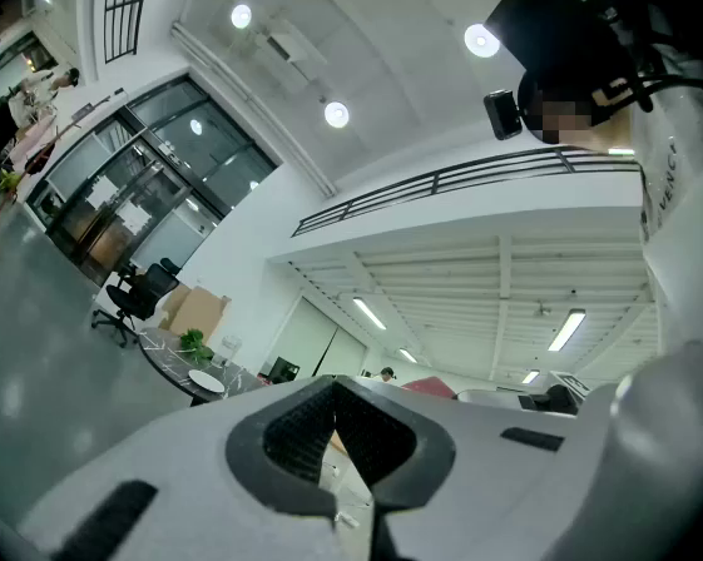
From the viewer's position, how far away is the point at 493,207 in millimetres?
1360

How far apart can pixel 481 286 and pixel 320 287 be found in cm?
348.1

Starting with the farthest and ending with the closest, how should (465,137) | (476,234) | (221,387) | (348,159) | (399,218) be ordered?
(348,159) > (465,137) > (399,218) > (476,234) > (221,387)

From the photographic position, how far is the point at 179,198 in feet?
8.71

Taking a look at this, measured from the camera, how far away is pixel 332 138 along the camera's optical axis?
422.7cm

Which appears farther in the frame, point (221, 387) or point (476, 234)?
point (476, 234)

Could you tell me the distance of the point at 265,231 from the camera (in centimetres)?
379.3

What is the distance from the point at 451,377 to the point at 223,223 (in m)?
7.48

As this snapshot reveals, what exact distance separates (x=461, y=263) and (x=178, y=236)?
15.322 feet

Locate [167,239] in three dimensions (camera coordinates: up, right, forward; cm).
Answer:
(78.7, -336.9, 254.4)

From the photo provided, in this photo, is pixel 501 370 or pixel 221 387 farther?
pixel 501 370

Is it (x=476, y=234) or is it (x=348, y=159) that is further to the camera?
(x=348, y=159)

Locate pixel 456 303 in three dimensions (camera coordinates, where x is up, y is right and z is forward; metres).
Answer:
(-0.364, 1.694, 2.864)

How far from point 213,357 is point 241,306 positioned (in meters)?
2.92

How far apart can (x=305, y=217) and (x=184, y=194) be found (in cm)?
277.6

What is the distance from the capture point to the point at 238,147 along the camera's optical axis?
353.7cm

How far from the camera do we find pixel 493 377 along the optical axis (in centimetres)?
458.5

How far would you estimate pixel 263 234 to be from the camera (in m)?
3.77

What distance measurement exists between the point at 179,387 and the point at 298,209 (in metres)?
4.62

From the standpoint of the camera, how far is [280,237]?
4.06 metres

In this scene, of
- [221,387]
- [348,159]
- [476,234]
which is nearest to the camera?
[221,387]

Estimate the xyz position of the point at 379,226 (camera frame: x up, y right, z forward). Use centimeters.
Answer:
(60.6, 31.1, 207.0)

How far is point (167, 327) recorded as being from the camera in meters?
2.24
